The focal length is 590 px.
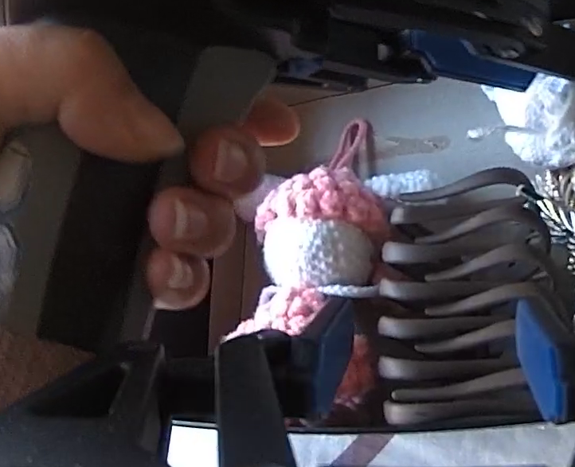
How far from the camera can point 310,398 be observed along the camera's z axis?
0.10 metres

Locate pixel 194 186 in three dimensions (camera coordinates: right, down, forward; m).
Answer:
(-0.021, -0.010, 0.132)

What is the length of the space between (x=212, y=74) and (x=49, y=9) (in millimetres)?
40

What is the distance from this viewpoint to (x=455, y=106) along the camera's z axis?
270 millimetres

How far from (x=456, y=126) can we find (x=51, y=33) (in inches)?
8.12

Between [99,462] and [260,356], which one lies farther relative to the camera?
[260,356]

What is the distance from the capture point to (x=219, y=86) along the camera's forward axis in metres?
0.13

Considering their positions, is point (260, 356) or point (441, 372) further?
point (441, 372)

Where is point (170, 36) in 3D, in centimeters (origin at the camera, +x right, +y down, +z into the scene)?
(-2.7, -4.2, 12.4)

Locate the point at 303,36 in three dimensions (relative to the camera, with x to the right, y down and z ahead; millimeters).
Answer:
(3, -46, 136)

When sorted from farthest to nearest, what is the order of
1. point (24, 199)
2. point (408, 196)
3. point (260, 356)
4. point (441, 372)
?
1. point (408, 196)
2. point (441, 372)
3. point (24, 199)
4. point (260, 356)

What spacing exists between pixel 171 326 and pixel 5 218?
5.48 inches

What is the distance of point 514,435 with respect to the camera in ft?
0.70

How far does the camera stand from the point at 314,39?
139 millimetres

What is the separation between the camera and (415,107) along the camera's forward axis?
0.923 ft

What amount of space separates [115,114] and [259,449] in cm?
7.1

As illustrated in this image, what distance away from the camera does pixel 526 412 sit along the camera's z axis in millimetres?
165

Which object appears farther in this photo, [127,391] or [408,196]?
[408,196]

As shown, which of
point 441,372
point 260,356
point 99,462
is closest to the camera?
point 99,462

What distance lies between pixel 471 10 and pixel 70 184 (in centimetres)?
10.1

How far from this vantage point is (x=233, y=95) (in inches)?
5.33

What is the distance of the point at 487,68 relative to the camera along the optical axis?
0.17 meters
